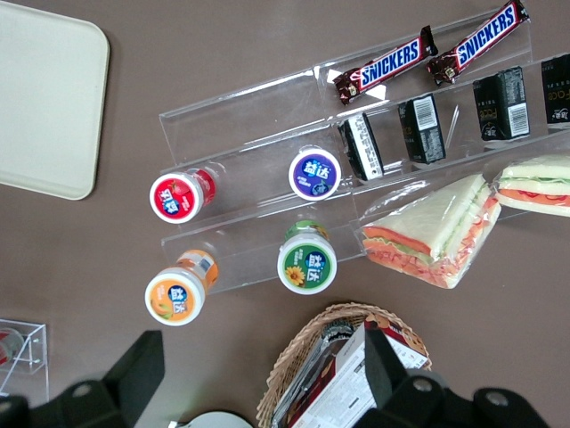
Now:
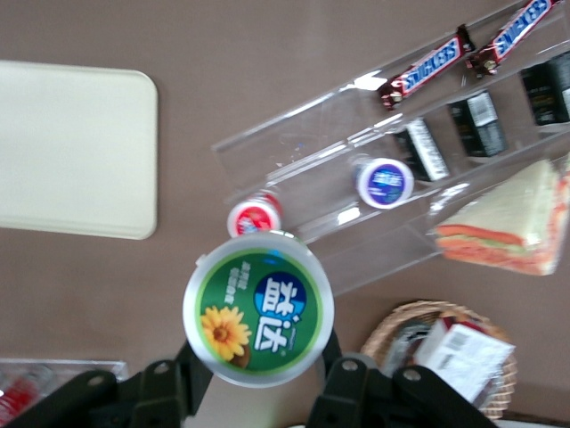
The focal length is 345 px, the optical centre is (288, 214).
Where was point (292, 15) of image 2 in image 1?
out of view
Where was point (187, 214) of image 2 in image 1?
[127, 181]
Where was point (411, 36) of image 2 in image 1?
[378, 30]
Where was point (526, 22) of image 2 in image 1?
[491, 35]
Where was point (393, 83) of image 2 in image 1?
[351, 76]
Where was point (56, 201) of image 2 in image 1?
out of view
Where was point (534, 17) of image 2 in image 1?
[499, 30]
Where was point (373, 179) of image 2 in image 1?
[304, 168]
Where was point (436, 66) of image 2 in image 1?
[396, 65]
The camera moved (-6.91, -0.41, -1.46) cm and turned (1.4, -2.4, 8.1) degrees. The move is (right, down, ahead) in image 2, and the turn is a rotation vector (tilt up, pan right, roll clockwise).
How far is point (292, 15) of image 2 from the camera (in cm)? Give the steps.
Match in image 1: out of view, so can't triangulate
Estimated depth ~ 49.8 cm
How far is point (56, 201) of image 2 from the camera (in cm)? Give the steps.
Match in image 1: out of view, so can't triangulate
Estimated depth ~ 56.9 cm
